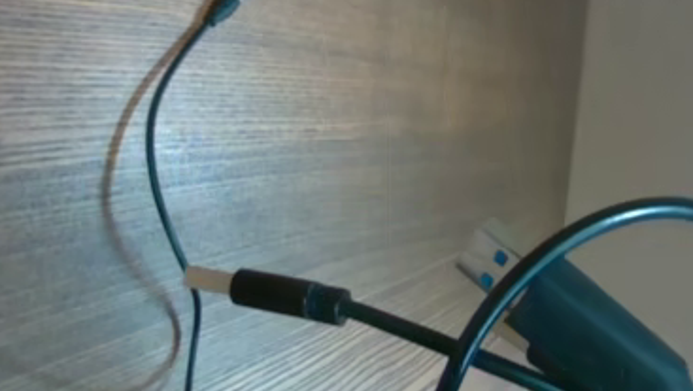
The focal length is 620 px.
The range from the camera to point (170, 288) is 0.290 m.
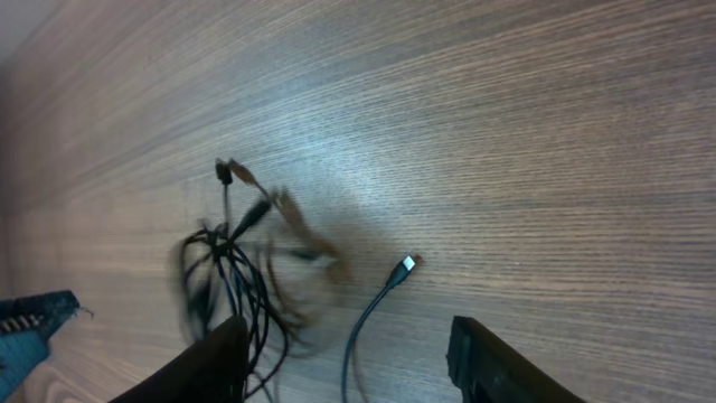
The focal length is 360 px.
The range from the camera to point (674, 38) is 0.163 m.
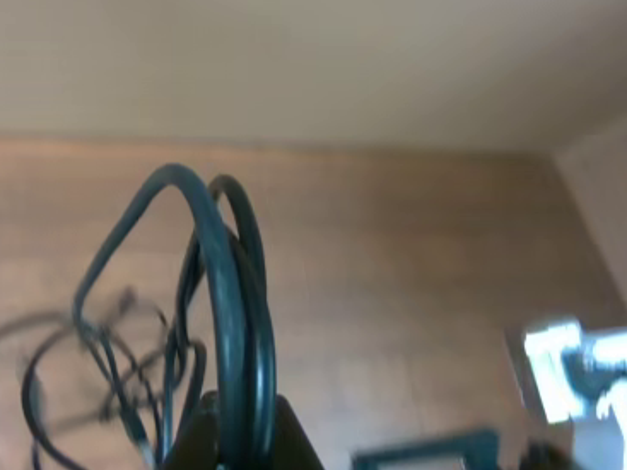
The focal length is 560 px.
The range from the camera to point (612, 168) is 0.940 m.
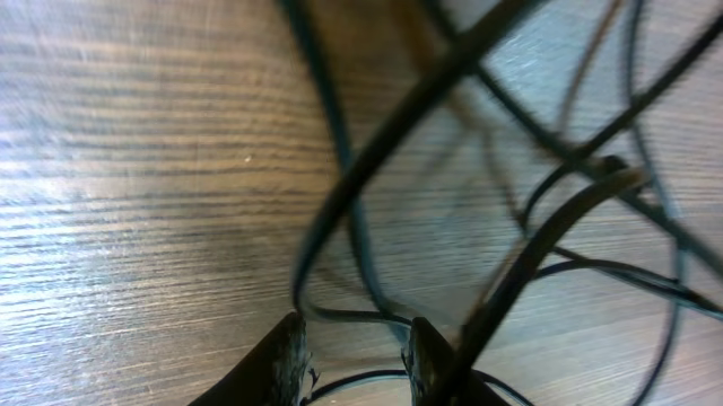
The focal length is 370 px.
The range from the camera to point (240, 334) is 0.112 m.
